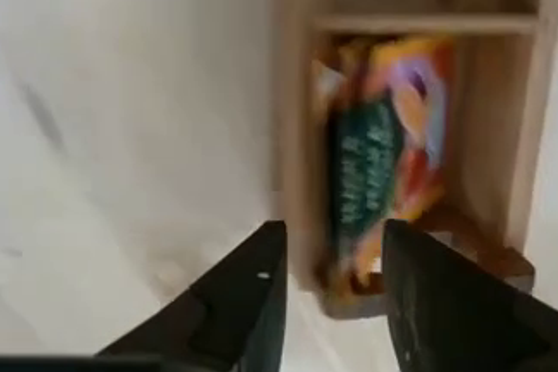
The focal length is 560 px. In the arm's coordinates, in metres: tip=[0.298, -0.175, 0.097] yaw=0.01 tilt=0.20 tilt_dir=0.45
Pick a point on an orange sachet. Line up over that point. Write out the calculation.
Orange sachet: pixel (391, 157)
Spot straight below the gripper: (295, 174)
Offset right in the picture ≈ 0.027 m
Offset up in the picture ≈ 0.004 m
Picture right, in the arm's axes = (cos(yaw), sin(yaw)) = (cos(0.01), sin(0.01)) = (1.000, 0.010)
Picture up, in the arm's axes = (-sin(yaw), cos(yaw)) = (-0.010, 1.000)
Move = offset right · picture right + offset up · picture up = 0.027 · (1.000, 0.010) + 0.004 · (-0.010, 1.000) = (0.027, 0.004) m
New position = tip + move = (0.298, -0.175) + (0.027, 0.004) = (0.325, -0.171) m
Distance to move = √(0.027² + 0.004²) = 0.027 m
Lined up to begin with (within 0.02 m)? 0.027 ≥ 0.02, so no
